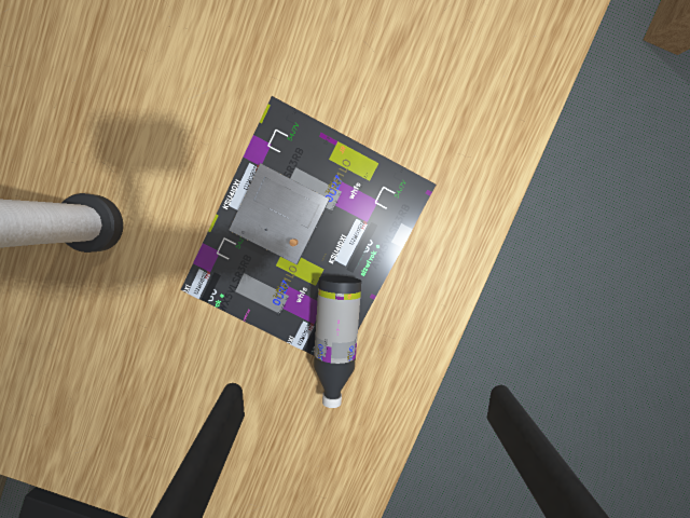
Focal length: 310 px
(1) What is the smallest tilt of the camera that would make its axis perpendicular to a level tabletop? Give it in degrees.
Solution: 6
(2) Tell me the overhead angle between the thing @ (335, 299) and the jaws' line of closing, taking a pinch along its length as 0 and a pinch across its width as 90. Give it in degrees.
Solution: 87
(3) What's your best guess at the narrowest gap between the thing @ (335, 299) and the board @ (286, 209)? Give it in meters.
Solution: 0.044
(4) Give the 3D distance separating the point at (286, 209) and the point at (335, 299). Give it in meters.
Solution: 0.161
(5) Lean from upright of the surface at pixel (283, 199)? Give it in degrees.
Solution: 90
